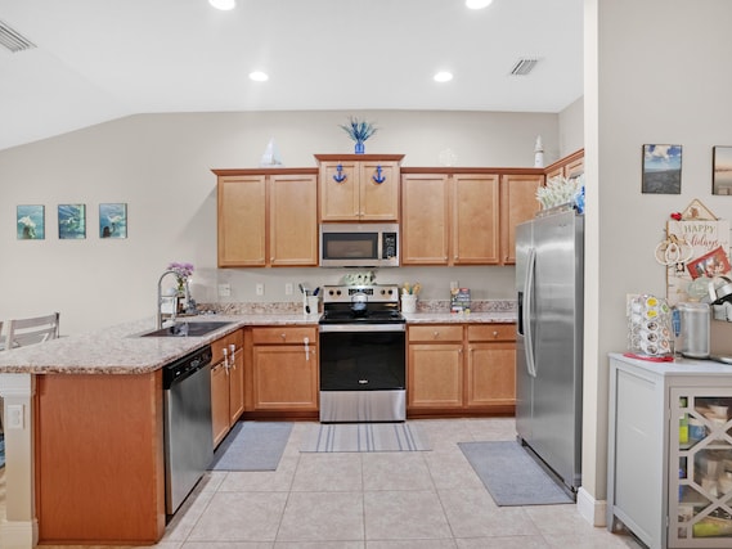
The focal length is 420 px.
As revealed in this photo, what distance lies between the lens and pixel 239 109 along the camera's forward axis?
4327 mm

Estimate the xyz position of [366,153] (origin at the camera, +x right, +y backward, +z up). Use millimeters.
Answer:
(1, -4188, 1205)

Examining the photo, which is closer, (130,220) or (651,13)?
(651,13)

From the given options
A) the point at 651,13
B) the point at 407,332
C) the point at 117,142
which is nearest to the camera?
the point at 651,13

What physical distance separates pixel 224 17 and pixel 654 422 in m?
3.37

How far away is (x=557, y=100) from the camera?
4.14m

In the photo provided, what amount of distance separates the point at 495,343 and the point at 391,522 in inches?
77.0

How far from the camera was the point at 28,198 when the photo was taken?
14.5ft

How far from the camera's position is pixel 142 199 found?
438 cm

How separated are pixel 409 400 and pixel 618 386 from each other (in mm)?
1911

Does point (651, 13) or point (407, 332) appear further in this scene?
point (407, 332)

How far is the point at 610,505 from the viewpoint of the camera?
2140 millimetres

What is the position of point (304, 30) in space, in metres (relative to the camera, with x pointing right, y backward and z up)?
(-0.43, -2.95, 1.71)

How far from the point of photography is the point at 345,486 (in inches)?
102

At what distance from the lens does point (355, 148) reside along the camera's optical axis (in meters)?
4.02

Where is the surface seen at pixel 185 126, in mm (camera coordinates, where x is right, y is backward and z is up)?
(-1869, -4372, 1536)

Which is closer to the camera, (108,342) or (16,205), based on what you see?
(108,342)

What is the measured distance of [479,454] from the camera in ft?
9.95

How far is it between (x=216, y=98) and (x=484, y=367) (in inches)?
140

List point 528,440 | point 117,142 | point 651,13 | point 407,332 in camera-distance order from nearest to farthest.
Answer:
point 651,13, point 528,440, point 407,332, point 117,142

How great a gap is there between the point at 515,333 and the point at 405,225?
141 centimetres

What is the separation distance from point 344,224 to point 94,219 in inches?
105

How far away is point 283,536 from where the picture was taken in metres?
2.11
